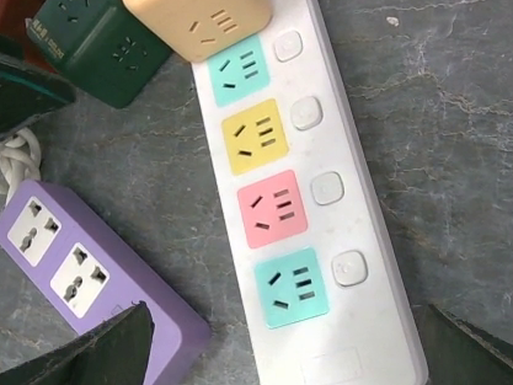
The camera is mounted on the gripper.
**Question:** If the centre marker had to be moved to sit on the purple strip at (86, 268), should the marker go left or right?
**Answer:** left

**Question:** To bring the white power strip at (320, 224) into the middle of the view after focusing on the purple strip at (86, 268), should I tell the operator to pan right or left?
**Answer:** right

